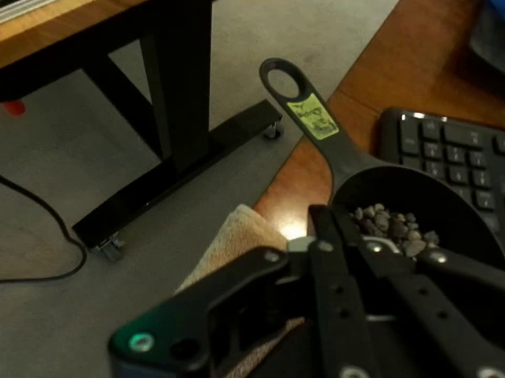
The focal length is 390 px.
Quick check: how far is the black measuring cup at column 372, row 181 from the tan towel at column 245, row 233? No need to be exact.
Answer: 0.12 m
What would the yellow-green label measure tip to tip? No need to be exact.
Answer: 0.02 m
how far away is the tan towel from the camera in this shot
No need to be exact.
Answer: 0.28 m
Is the yellow-green label more than 0.03 m in width?
Answer: no
